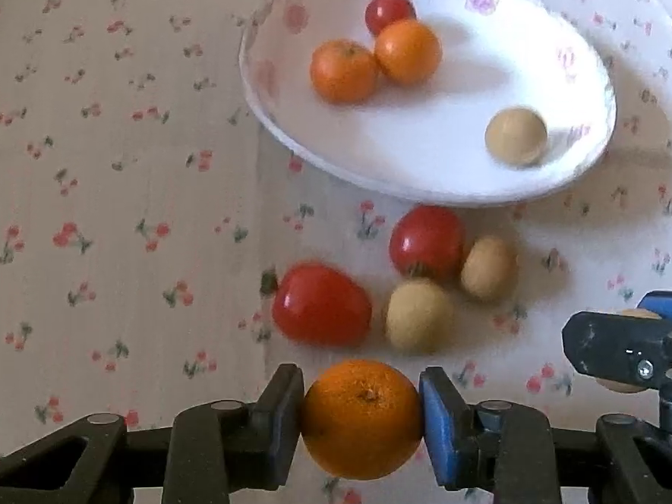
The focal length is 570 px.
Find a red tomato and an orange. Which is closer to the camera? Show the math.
Red tomato: at (322, 307), depth ≈ 19.3 cm
Orange: at (360, 413), depth ≈ 13.5 cm
Compare the depths: 13.5 < 19.3
Closer: orange
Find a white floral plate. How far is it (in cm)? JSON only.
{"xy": [414, 146], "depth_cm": 26.1}
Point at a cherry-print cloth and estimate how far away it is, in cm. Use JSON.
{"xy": [52, 225], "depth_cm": 22.1}
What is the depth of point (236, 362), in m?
0.202
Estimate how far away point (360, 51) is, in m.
0.260
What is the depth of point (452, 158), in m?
0.258
